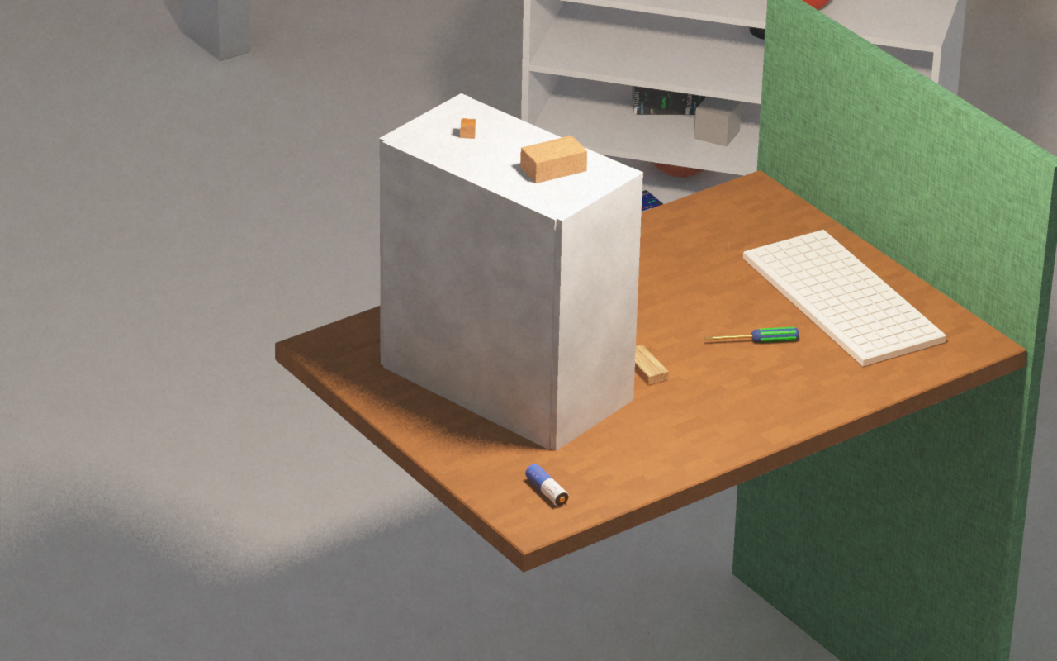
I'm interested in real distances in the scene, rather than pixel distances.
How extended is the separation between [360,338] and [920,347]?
2.418 ft

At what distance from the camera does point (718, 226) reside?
499.9 centimetres

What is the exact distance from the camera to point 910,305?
481.0 cm

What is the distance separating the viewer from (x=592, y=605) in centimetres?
546.1

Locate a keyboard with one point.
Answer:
(844, 297)

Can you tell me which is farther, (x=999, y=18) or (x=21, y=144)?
(x=999, y=18)

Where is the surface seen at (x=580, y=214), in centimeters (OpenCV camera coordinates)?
(6.3, -14.1, 437.4)

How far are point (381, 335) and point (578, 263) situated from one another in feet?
1.212

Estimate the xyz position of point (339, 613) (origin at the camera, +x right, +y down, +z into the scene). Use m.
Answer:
(-0.285, 0.427, 5.432)

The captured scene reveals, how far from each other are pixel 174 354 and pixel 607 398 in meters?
1.598

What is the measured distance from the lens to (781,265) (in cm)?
488.3

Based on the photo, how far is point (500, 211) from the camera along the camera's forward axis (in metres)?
4.410

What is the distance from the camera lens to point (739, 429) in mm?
4581

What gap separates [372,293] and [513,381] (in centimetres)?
169.1

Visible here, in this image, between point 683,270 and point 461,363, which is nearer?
point 461,363

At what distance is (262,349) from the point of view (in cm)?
604.1

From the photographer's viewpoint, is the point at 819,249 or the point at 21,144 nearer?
the point at 819,249

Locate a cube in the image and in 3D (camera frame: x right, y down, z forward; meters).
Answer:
(467, 128), at (-0.076, -0.253, 4.505)

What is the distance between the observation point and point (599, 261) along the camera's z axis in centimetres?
444.8
